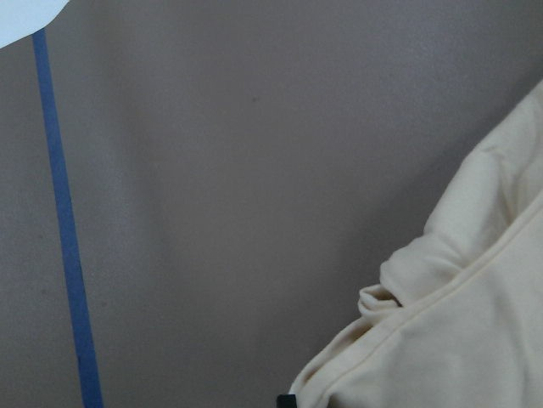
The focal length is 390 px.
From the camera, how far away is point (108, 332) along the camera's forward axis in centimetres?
20.1

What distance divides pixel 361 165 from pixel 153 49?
15.2 cm

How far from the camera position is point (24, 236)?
0.23m

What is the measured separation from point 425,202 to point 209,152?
116mm

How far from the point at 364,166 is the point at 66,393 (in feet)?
0.62

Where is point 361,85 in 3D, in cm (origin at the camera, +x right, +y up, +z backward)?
(4.8, 6.5, -21.3)

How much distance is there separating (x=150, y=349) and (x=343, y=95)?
16.4 centimetres

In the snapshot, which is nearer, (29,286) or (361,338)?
(361,338)

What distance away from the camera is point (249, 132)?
0.717ft

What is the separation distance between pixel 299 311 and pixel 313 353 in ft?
0.06

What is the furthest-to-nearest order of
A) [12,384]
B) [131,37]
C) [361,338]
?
1. [131,37]
2. [12,384]
3. [361,338]

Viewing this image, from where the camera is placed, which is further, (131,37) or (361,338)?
(131,37)

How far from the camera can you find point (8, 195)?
241 millimetres

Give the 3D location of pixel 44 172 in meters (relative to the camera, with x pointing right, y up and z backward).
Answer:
(-0.138, 0.020, -0.240)

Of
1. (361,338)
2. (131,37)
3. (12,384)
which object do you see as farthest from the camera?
(131,37)

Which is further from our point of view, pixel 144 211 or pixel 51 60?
pixel 51 60

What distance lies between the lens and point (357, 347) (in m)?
0.17

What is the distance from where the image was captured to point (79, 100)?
0.25 m

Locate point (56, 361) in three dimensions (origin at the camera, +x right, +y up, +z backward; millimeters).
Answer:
(-111, -80, -203)

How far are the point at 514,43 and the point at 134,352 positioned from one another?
9.76 inches

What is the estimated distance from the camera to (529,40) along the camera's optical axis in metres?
0.20

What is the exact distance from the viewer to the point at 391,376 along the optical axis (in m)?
0.17

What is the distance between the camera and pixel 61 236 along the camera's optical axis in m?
0.22
